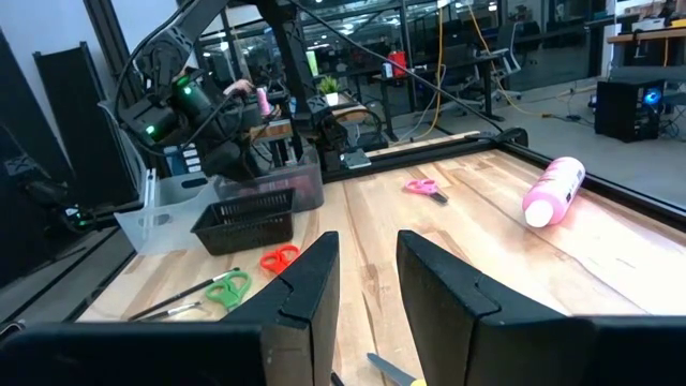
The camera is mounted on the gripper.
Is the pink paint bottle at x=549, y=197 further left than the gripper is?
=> No
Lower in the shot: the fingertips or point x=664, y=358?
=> Point x=664, y=358
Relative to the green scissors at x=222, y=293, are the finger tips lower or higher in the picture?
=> Higher
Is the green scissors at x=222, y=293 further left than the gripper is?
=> Yes
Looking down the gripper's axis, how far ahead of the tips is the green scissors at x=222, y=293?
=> 26.0 centimetres
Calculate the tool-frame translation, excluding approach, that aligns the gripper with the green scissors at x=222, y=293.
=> Left by 15.8 centimetres / down by 21.4 centimetres
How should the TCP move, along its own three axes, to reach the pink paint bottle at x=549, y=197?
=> Right by 24.4 centimetres / down by 10.1 centimetres / forward by 29.7 centimetres
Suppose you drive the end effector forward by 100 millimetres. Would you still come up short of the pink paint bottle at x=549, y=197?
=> Yes
